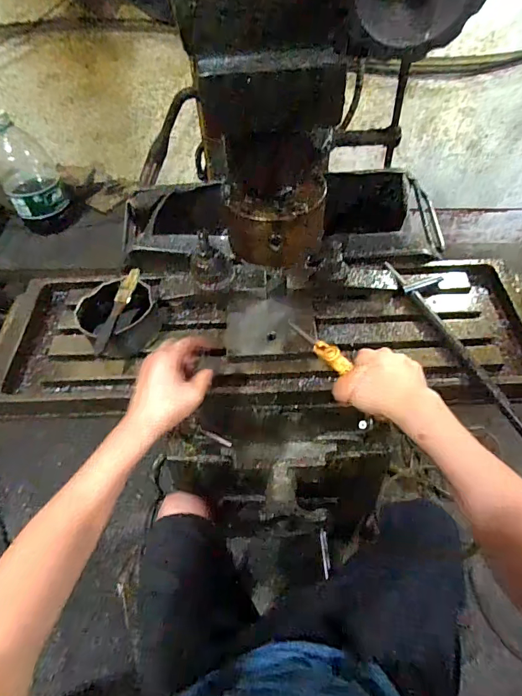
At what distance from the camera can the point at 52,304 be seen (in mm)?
702

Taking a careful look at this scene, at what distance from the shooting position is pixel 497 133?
1592mm

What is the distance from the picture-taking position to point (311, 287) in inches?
25.11

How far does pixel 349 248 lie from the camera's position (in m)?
0.693

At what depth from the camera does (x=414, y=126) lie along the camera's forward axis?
62.09 inches

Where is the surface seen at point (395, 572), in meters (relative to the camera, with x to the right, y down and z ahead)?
(0.191, 0.320, 0.590)

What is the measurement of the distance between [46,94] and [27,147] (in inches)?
13.50

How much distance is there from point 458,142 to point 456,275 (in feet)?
4.096

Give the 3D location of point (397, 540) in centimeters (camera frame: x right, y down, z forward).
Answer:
(23.3, 32.7, 70.7)

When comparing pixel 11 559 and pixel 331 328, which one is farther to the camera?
pixel 331 328

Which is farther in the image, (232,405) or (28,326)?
(28,326)

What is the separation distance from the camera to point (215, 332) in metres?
0.633

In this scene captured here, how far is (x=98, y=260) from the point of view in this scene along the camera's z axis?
168.2cm

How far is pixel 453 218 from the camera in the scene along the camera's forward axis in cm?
192.0

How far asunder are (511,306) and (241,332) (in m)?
0.419

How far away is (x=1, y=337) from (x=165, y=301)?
0.257 metres

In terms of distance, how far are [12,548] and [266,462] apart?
410 mm

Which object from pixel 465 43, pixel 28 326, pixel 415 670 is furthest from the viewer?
pixel 465 43

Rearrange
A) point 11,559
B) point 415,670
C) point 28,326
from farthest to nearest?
point 28,326 > point 415,670 > point 11,559

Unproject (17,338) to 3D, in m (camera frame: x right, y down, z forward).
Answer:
(-0.378, -0.015, 0.647)

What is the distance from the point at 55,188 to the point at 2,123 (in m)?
0.233

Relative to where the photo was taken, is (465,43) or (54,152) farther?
(54,152)

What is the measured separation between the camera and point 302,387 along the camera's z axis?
0.574m
